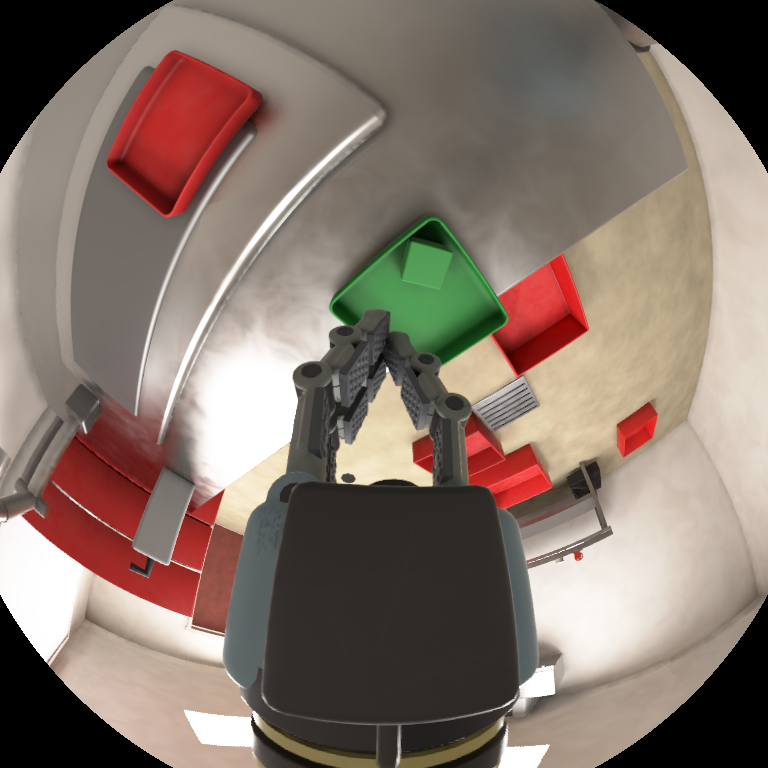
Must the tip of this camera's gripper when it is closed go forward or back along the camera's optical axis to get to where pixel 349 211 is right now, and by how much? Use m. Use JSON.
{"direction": "forward", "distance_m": 0.052}

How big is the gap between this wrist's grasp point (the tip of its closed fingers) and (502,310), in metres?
0.154

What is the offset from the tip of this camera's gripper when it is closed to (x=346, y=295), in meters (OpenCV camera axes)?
(-0.038, -0.069, 0.104)

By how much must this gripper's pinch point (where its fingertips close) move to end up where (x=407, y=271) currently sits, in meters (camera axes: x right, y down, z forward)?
(0.019, -0.076, 0.061)

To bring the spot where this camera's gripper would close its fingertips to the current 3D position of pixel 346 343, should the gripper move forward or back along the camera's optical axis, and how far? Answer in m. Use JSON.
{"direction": "back", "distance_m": 0.035}

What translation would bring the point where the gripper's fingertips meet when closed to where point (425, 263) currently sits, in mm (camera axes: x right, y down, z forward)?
(33, -82, 56)

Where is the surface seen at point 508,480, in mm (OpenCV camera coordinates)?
(1271, 985, 2368)

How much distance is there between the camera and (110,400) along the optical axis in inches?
13.30

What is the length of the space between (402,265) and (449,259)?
4.2 cm

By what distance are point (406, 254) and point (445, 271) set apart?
0.117ft

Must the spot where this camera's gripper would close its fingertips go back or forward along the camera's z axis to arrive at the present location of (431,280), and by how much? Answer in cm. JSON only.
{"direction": "forward", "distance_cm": 6.6}

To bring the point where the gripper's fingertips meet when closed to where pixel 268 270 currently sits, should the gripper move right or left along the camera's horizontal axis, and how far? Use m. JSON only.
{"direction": "left", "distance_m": 0.116}

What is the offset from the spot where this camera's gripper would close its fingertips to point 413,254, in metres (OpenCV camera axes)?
(0.023, -0.087, 0.051)

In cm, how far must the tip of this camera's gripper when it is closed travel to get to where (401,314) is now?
13.0

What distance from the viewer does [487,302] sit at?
0.819ft

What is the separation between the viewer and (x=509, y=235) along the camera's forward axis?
0.669 feet

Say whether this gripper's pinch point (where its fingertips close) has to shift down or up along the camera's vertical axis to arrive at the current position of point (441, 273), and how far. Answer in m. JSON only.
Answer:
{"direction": "up", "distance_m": 0.075}

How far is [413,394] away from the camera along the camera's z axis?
0.112 m

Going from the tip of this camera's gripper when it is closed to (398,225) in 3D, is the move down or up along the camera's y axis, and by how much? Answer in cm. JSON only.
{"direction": "up", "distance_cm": 12.3}

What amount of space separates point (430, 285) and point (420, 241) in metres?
0.039
